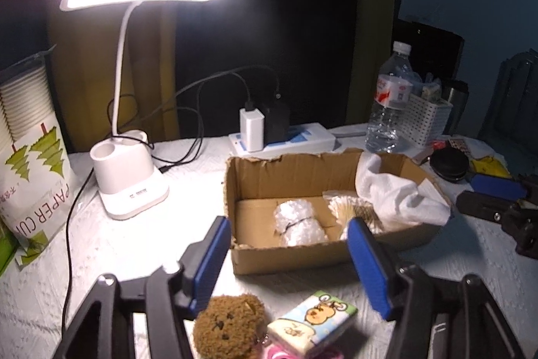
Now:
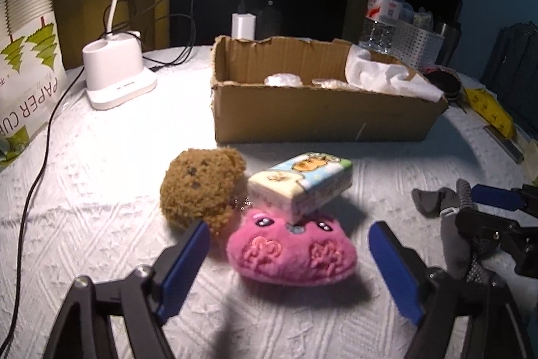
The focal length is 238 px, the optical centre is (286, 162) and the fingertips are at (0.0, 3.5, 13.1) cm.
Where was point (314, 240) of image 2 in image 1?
out of view
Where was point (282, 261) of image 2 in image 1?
out of view
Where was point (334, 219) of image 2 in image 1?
[338, 353]
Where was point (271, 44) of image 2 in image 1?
[281, 161]
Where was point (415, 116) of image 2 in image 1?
[421, 233]
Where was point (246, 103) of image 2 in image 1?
[262, 257]
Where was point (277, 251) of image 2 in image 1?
out of view
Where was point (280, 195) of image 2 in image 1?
[295, 349]
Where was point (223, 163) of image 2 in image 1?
[246, 315]
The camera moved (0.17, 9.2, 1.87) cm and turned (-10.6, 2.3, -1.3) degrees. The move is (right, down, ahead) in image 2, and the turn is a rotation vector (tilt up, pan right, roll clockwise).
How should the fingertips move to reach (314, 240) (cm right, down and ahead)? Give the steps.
Same point in image 1: out of view, so can't triangulate
Depth ≈ 12.7 cm
Right of the camera ≈ 1.6 cm
Down from the camera ≈ 4.4 cm
Offset = (right, down, depth) - fingertips = (1.6, 4.4, 12.7) - (0.0, 3.5, 13.1) = (1.6, 0.9, -0.4) cm
Between the fingers? yes
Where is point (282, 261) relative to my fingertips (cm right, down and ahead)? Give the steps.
Same point in image 1: out of view, so can't triangulate
Depth ≈ 11.9 cm
Right of the camera ≈ -0.3 cm
Down from the camera ≈ 5.3 cm
Offset = (right, down, depth) - fingertips = (-0.3, 5.3, 11.9) - (0.0, 3.5, 13.1) = (-0.3, 1.8, -1.2) cm
Between the fingers? maybe
